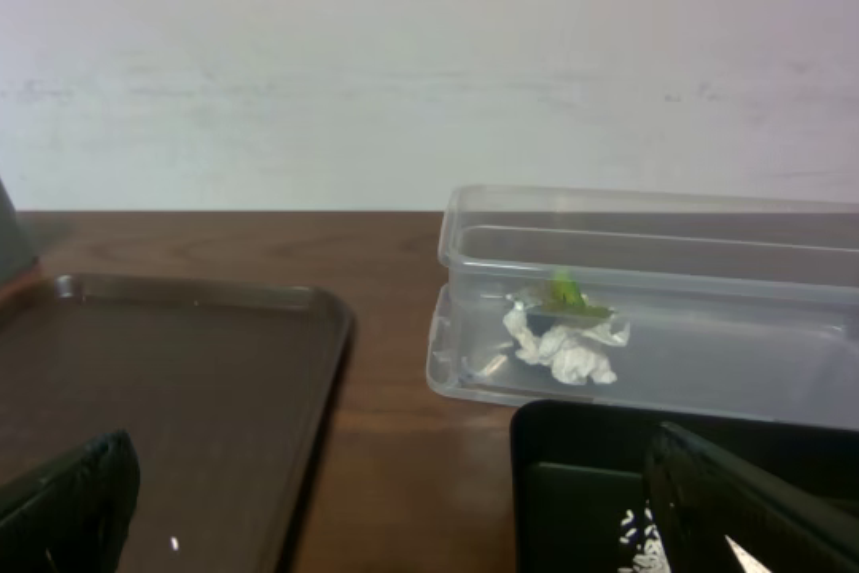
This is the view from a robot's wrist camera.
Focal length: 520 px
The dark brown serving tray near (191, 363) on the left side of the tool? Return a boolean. true
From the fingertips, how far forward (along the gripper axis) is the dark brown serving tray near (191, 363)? roughly 0.244 m
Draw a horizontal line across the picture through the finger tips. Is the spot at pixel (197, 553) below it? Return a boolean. true
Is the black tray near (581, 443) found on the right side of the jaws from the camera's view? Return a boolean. true
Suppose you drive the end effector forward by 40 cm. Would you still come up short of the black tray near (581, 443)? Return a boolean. false
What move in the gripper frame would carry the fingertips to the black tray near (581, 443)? 0.111 m right, then 0.128 m down, then 0.153 m forward
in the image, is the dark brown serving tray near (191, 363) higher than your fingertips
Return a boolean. true
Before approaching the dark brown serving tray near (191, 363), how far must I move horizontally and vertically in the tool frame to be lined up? 0.138 m left, then 0.136 m down
